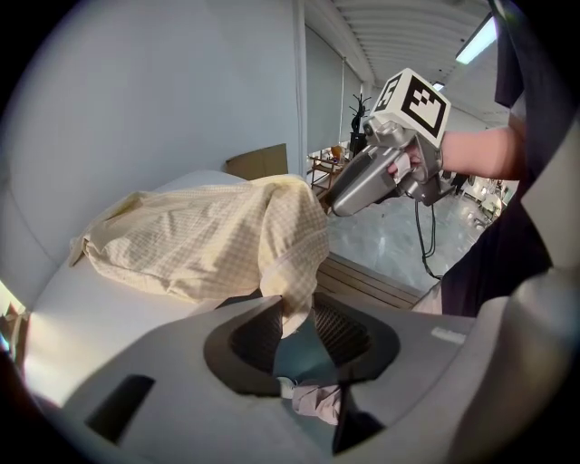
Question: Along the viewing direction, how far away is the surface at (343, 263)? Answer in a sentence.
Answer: The surface at (343, 263) sits 1.27 metres from the camera.

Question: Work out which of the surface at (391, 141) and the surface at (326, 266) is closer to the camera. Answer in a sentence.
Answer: Between the surface at (391, 141) and the surface at (326, 266), the one that comes first in depth is the surface at (391, 141).

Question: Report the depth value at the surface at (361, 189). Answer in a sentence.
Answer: Measured from the camera, the surface at (361, 189) is 0.14 metres away.

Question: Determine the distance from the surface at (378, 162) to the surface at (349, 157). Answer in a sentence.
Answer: A string stretched from the surface at (378, 162) to the surface at (349, 157) would measure 2.74 metres.

